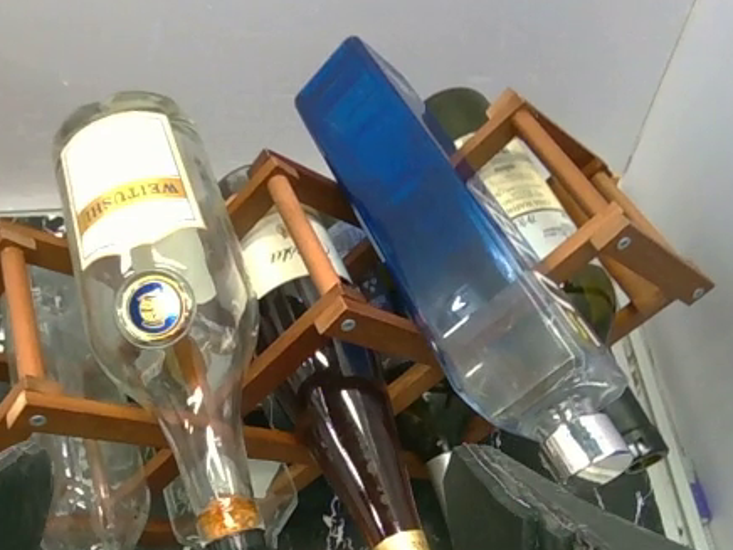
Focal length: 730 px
- The wine bottle at (352, 424): which way does the wine rack at (78, 416) have to move to get there, right or left?
= right
- For avoiding the blue bottle at (431, 249), which lateral direction is correct for the gripper?
= left
- On screen, relative to the wine rack at (78, 416), is the blue bottle at (431, 249) up or down?
= up
- As the frame is displayed, does the blue bottle at (431, 249) sit down or up from the wine bottle at (352, 424)?
= up
